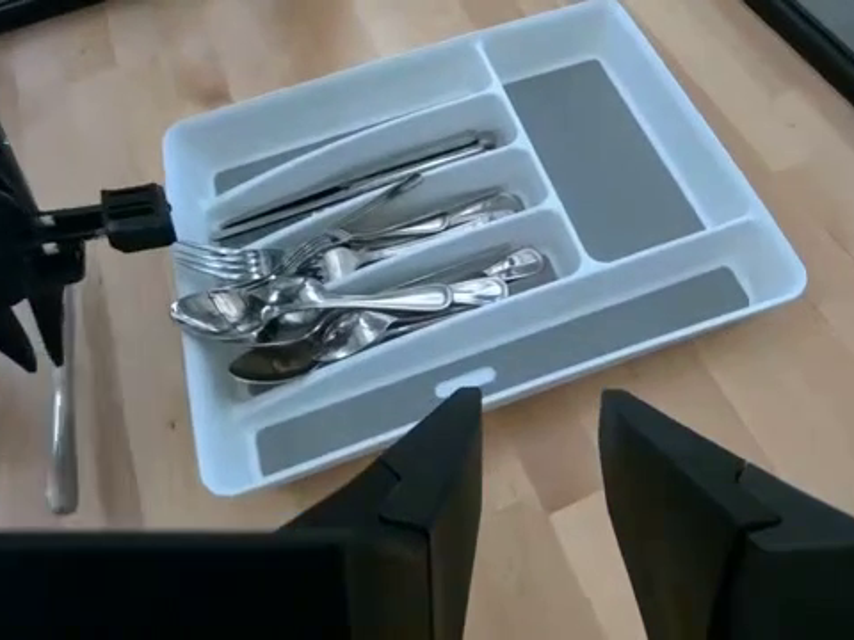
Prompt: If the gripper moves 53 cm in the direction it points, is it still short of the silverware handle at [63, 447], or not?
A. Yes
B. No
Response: B

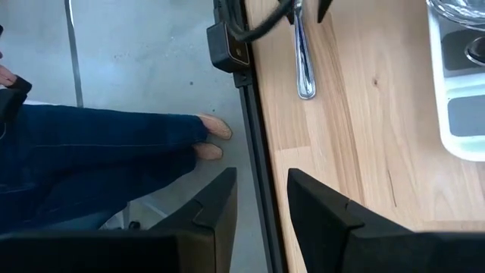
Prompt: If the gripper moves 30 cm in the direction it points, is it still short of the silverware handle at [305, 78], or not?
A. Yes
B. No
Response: B

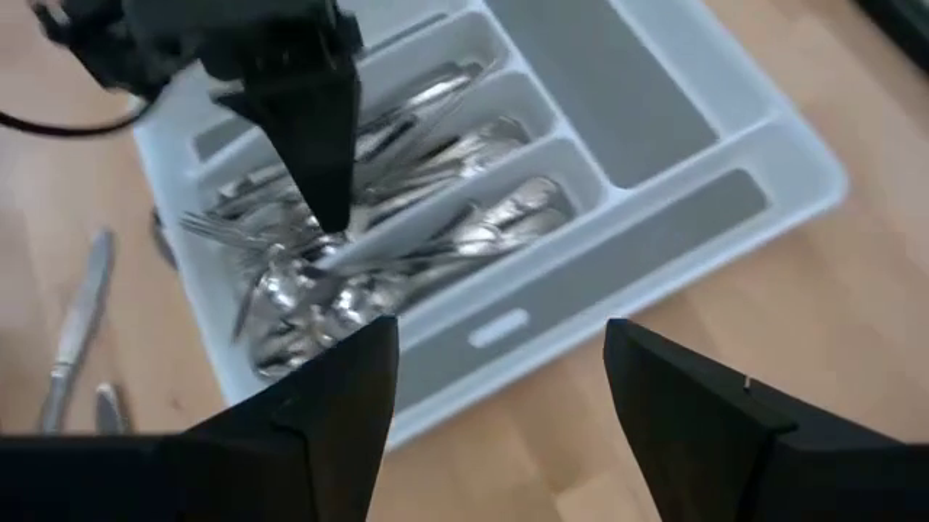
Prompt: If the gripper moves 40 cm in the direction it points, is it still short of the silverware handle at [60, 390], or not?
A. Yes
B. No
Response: B

